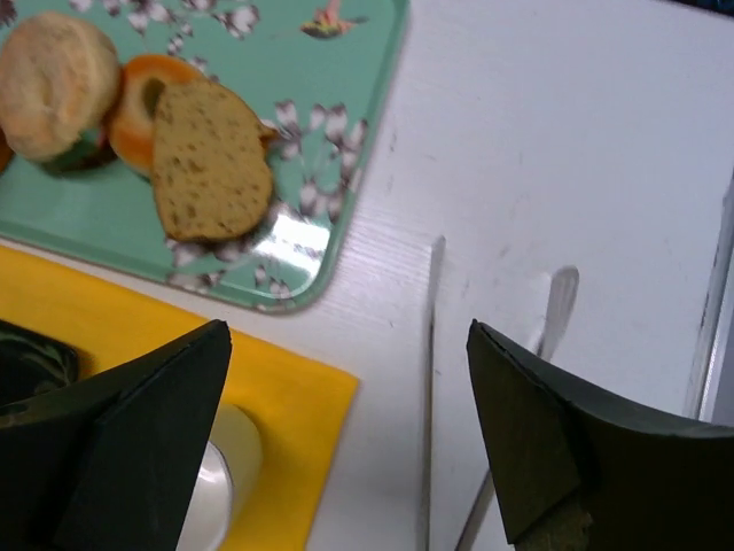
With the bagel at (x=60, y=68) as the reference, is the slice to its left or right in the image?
Right
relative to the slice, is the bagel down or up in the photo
Up
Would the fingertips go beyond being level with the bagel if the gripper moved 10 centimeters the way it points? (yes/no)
No
